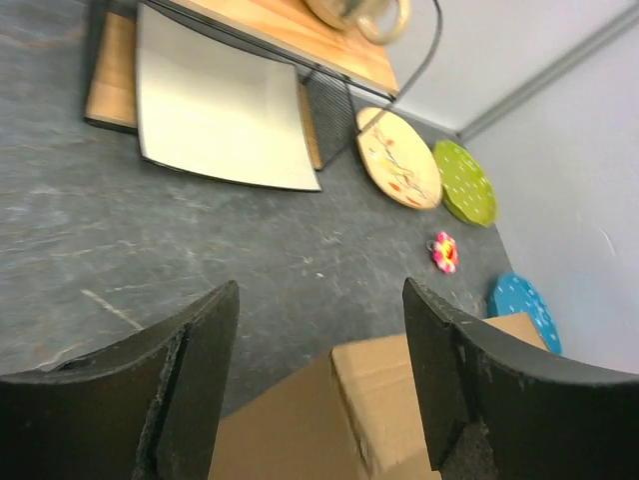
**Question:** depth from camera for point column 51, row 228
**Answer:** Approximately 331 millimeters.

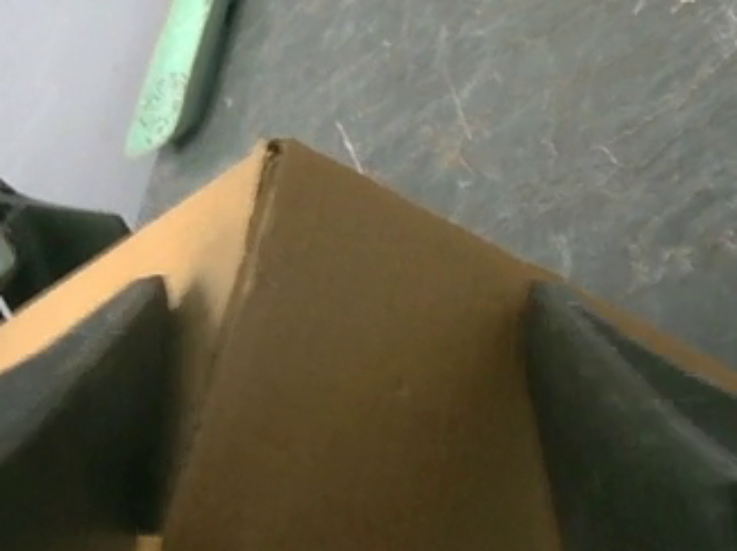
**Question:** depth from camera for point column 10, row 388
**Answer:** Approximately 98 millimeters.

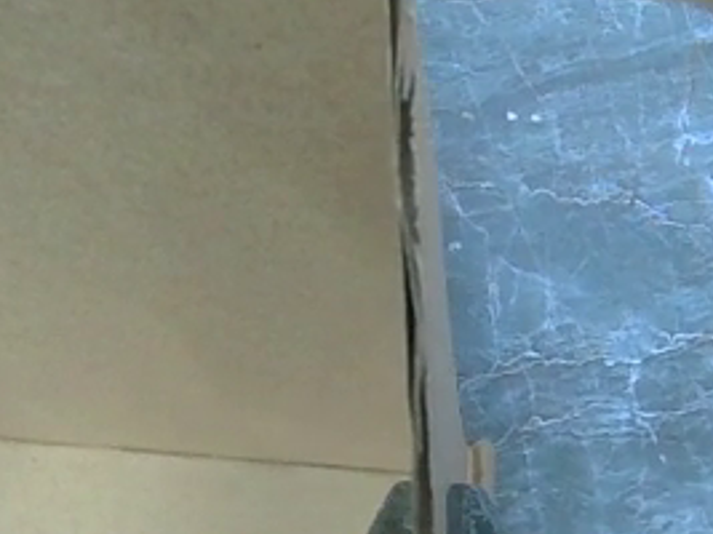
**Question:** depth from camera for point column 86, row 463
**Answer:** Approximately 298 millimeters.

